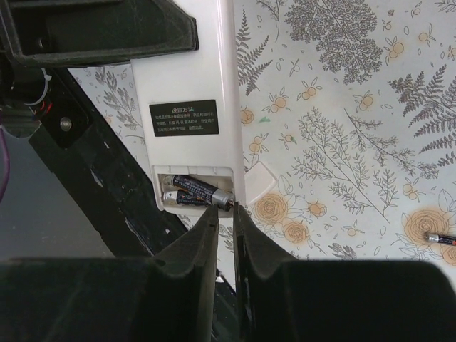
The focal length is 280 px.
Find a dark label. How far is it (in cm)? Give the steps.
Location: (194, 117)
Opposite edges: (182, 102), (185, 134)
Span in pixels = sqrt((185 - 182)**2 + (134 - 102)**2) = 32 px
Physical span ~ 1.6 cm
Distance = focal length * physical span / span in pixels = 280 * 1.6 / 32 = 14.0 cm
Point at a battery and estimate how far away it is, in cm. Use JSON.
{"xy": [178, 196], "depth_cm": 16.4}
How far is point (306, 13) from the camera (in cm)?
30.8
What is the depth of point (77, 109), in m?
0.392
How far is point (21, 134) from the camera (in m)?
0.431
